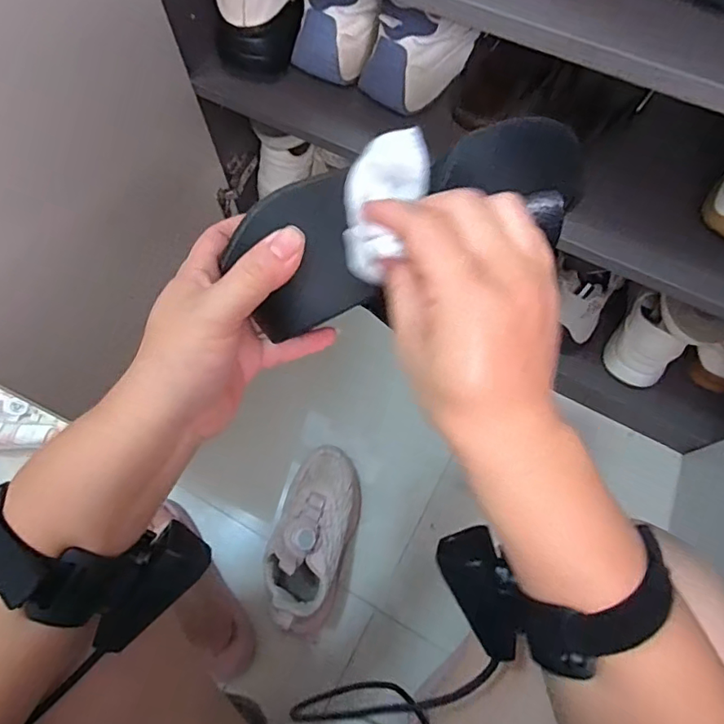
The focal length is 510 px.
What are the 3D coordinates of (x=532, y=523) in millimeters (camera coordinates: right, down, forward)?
(78, 74, 234)

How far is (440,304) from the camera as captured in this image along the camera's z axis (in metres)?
0.211

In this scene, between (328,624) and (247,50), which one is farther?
(328,624)

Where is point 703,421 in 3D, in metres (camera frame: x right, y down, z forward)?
(0.487, 0.084, 0.731)

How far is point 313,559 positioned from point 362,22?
65.2 cm

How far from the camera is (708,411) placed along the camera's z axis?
28.59 inches

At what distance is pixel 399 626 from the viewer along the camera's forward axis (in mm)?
699

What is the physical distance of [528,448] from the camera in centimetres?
22.6

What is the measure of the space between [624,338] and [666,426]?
0.504 ft

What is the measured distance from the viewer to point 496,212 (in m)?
0.225

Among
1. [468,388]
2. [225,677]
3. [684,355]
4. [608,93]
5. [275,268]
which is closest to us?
[468,388]

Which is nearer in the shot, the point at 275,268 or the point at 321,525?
the point at 275,268

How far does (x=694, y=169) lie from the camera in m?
0.610

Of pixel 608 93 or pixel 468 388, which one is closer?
pixel 468 388

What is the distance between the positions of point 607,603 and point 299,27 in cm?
66.2

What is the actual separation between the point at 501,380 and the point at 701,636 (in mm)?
158

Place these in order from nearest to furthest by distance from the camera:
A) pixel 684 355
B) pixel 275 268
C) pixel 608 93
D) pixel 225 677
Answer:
pixel 275 268 → pixel 608 93 → pixel 225 677 → pixel 684 355

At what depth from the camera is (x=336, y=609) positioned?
717 millimetres

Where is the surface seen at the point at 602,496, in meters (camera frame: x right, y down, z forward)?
(0.112, 0.063, 0.240)

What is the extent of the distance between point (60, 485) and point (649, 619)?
0.895ft

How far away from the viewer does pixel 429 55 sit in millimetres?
566

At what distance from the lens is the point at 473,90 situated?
0.641m

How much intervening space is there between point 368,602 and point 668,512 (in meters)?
0.459
